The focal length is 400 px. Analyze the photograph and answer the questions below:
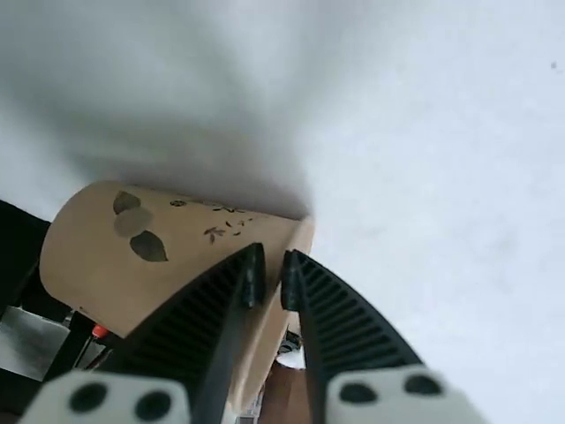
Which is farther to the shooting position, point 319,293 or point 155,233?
point 155,233

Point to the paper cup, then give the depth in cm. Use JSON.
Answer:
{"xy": [151, 256], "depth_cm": 14.5}

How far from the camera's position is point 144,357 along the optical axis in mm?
87

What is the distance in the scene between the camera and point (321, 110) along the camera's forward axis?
0.397 ft

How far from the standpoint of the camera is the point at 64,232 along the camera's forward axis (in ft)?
0.520

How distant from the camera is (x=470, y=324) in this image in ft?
0.691

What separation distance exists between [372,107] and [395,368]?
0.234ft

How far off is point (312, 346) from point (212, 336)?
24 mm

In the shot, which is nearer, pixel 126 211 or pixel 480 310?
pixel 126 211

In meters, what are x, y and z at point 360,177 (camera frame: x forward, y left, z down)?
(0.140, -0.025, -0.012)

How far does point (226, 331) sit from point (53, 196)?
0.150 metres

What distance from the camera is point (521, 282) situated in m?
0.168

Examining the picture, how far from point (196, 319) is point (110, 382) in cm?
2.6

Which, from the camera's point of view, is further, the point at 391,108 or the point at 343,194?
the point at 343,194

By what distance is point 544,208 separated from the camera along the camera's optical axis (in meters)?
0.132

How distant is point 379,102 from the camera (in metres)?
0.114

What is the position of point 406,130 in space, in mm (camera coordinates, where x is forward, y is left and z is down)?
(120, -35, -25)

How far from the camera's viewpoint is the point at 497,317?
197 millimetres
